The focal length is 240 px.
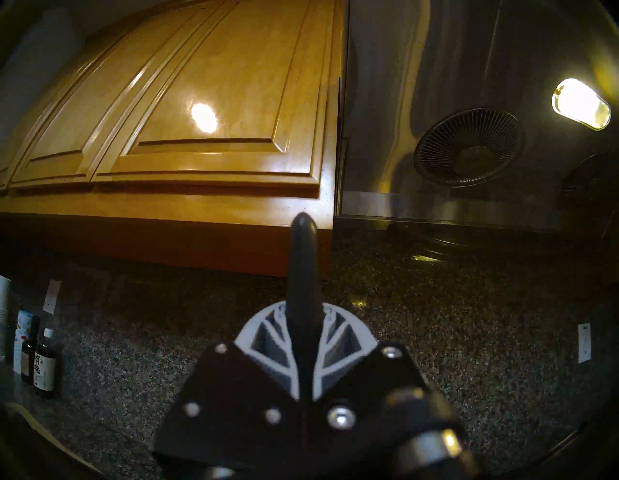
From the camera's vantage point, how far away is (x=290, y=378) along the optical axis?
7.0cm

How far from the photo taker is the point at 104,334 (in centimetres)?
54.1

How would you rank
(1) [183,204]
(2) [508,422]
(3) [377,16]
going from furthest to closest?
1. (2) [508,422]
2. (1) [183,204]
3. (3) [377,16]

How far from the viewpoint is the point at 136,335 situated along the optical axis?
54.0cm

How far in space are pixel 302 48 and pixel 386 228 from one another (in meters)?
0.468

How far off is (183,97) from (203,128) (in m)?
0.126

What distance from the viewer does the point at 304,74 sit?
16.96 inches

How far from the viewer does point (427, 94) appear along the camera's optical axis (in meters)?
0.336

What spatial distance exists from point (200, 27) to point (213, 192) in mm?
646

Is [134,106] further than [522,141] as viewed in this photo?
Yes

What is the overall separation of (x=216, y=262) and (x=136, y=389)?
37.5cm

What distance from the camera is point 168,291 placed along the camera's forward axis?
0.583 m

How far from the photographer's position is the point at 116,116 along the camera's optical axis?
0.433 meters

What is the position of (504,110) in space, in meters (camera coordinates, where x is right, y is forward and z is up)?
(0.336, 0.328, 0.215)

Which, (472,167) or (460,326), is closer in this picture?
(472,167)

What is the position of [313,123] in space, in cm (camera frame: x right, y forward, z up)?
(1.3, 37.0, 18.4)

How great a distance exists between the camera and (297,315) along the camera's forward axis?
3.98 inches

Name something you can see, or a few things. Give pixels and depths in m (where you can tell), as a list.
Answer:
- dark handle [303,268]: 0.108 m
- glaring hood lamp [581,104]
